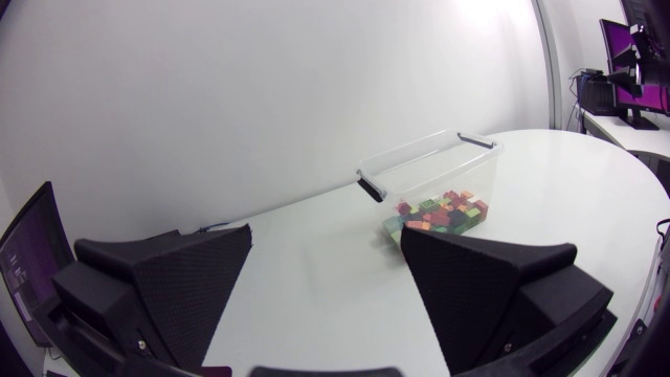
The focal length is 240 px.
The range from the camera to the duplo bricks at x=440, y=214 is 39.0 cm.
The distance from the camera to the dark clips at x=369, y=189 comes out to 42.2 cm.
Looking through the camera, pixel x=427, y=185 is about 34.1 cm away.
Of the pair pixel x=360, y=351 and pixel x=370, y=226, the one farther out is pixel x=370, y=226.
